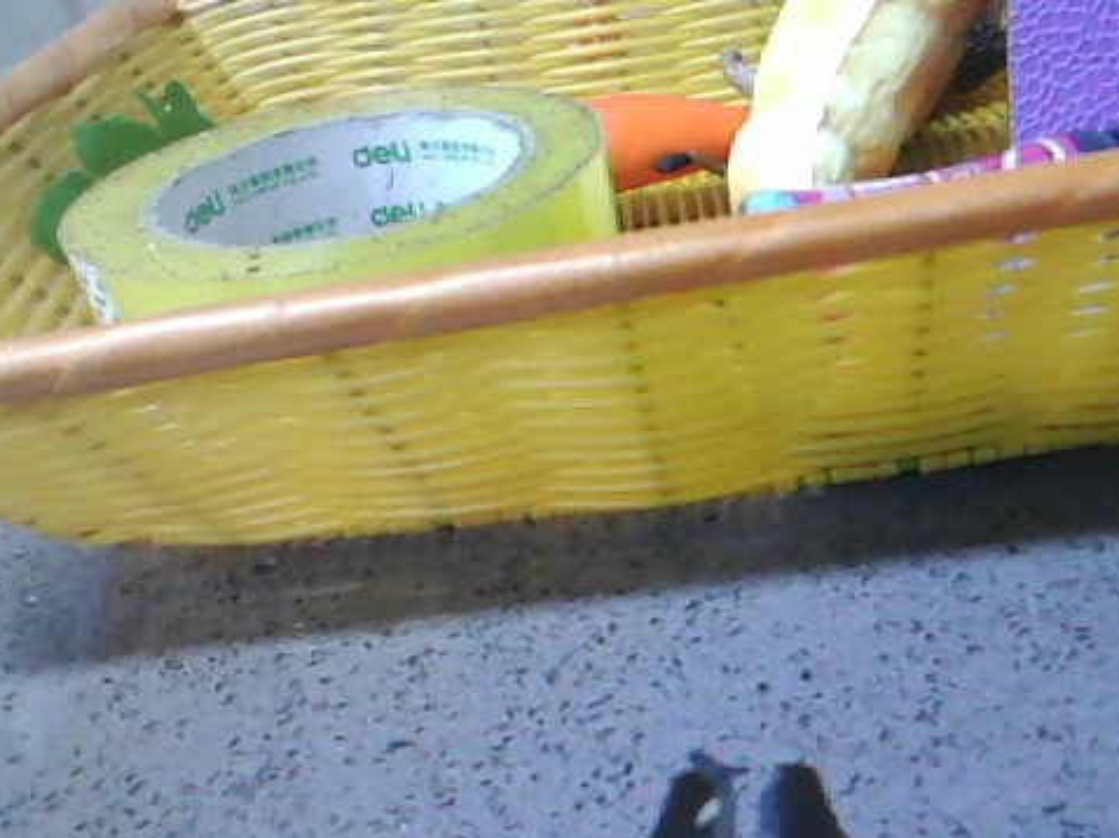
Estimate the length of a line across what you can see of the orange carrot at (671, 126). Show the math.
True span ≈ 2.3 cm
Edge pixels: (664, 93), (682, 176)
Apparent span = √((682 - 664)² + (176 - 93)²) = 85 px
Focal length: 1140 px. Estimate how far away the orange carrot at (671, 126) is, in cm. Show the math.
Depth = focal length · true span / apparent span = 1140 · 2.3 / 85 = 30.8 cm
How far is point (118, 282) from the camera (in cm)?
21.3
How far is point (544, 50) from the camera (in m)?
0.393
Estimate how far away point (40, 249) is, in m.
0.278
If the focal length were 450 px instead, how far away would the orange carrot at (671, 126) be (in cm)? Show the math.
Depth = focal length · true span / apparent span = 450 · 2.3 / 85 = 12.2 cm
